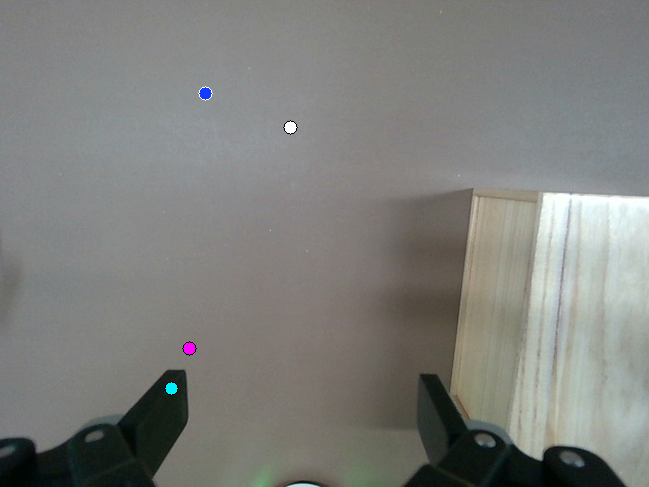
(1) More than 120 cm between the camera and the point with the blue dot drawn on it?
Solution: no
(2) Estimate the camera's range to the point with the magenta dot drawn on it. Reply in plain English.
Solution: The depth is 65.3 cm.
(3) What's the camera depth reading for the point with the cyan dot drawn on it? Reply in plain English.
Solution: I'd say 13.8 cm.
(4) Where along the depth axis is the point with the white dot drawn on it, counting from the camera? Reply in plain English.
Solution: 59.1 cm from the camera.
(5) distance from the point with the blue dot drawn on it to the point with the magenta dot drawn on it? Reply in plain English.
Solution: It comes to 40.7 cm.
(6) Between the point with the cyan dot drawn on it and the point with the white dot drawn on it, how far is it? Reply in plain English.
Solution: Approximately 50.8 cm.
